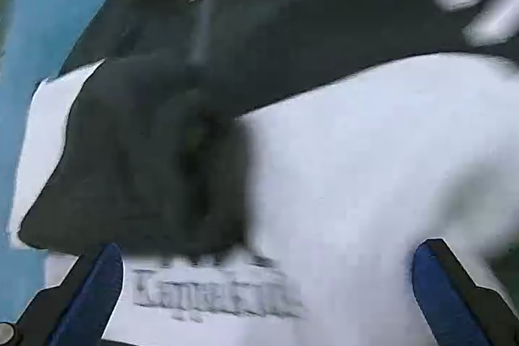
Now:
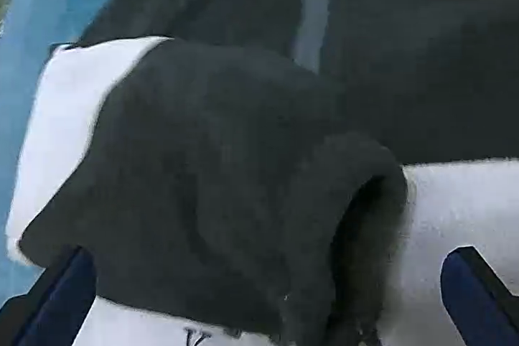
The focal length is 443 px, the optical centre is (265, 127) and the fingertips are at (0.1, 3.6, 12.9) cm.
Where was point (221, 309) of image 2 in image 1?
[156, 248]
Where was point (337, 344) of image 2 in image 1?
[231, 256]
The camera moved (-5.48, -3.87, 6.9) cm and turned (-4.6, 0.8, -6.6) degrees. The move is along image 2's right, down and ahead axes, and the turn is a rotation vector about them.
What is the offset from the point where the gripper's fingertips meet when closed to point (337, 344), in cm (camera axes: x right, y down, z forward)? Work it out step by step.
Match in image 1: (231, 256)
Lens distortion: too large to triangulate
Depth by eye ≈ 13.9 cm
Right of the camera ≈ 2.5 cm
Down from the camera ≈ 7.5 cm
From the fingertips = (right, down, depth) − fingertips = (2.5, 7.5, 13.9) − (0.1, 3.6, 12.9) = (2.4, 3.9, 1.0) cm
If I closed now, would that point be between the fingertips? no
